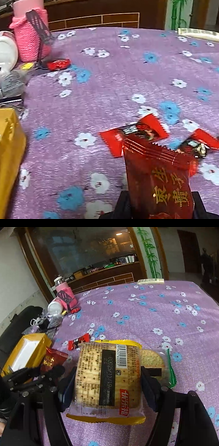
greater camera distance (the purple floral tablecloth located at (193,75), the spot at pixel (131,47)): the spot at pixel (131,47)
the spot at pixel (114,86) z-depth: 11.7 in
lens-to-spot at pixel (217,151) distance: 7.3 in
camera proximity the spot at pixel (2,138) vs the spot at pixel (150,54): the spot at pixel (2,138)
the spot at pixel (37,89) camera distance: 12.3 in
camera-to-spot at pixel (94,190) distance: 6.0 in
